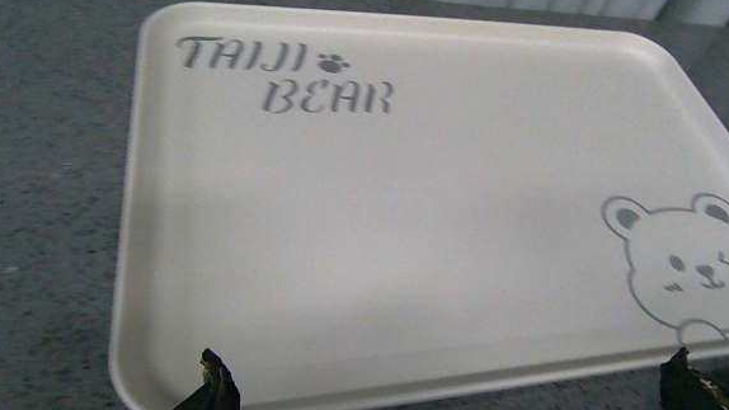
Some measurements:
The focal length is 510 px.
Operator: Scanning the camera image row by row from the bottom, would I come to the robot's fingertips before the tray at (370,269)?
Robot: Yes.
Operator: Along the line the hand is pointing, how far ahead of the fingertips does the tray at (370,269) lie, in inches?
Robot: Looks like 5.4 in.
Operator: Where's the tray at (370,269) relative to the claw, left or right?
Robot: My answer: left.
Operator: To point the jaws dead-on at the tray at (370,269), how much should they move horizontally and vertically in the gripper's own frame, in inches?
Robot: It's 0.8 in to the left and 2.0 in down in the gripper's frame.
